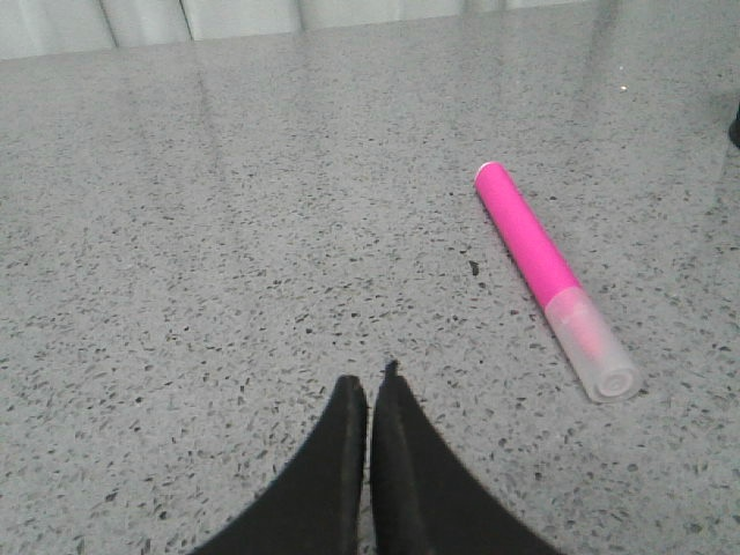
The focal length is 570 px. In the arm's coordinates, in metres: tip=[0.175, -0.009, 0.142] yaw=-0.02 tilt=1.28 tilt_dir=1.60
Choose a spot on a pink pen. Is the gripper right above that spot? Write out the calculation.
Pink pen: at (555, 279)
Going straight down, the gripper lands at: (391, 520)
Offset right in the picture ≈ 0.058 m
Offset up in the picture ≈ 0.076 m
Picture right, in the arm's axes = (cos(yaw), sin(yaw)) = (cos(-0.02), sin(-0.02)) = (1.000, -0.020)
Picture up, in the arm's axes = (-sin(yaw), cos(yaw)) = (0.020, 1.000)
Move = offset right × picture right + offset up × picture up = 0.058 × (1.000, -0.020) + 0.076 × (0.020, 1.000) = (0.060, 0.075) m
New position = tip + move = (0.175, -0.009) + (0.060, 0.075) = (0.235, 0.066) m
Distance to move = √(0.060² + 0.075²) = 0.096 m
Lined up (within 0.02 m)? 0.096 ≥ 0.02, so no
